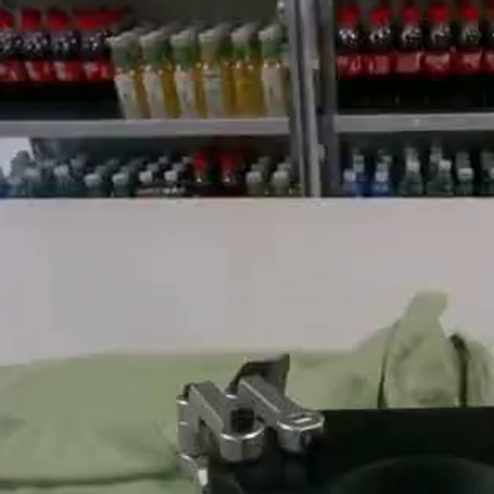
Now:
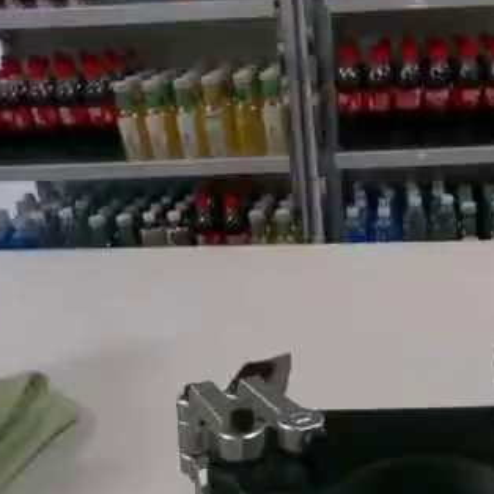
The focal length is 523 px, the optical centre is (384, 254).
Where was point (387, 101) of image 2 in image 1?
[387, 64]
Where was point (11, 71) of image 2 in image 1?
[4, 23]
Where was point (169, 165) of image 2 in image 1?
[166, 125]
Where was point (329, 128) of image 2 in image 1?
[328, 90]
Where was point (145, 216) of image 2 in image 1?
[142, 176]
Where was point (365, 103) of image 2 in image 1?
[365, 65]
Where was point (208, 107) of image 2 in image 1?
[206, 66]
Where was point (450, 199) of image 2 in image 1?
[448, 165]
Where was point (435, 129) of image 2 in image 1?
[434, 94]
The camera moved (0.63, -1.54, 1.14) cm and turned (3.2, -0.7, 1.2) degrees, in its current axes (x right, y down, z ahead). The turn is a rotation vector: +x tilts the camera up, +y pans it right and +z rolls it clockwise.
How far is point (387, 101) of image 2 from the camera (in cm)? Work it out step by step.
In image 1: (387, 64)
Lens distortion: small
Corrected for the turn = (387, 64) rotated by (-3.2, 0.7, -1.2) degrees = (390, 96)
Disparity in y = 96 - 101 = -5 px, too small to triangulate
Depth ≈ 125.2 cm
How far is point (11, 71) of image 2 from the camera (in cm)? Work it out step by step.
In image 1: (4, 23)
Lens distortion: too large to triangulate
Depth ≈ 129.8 cm
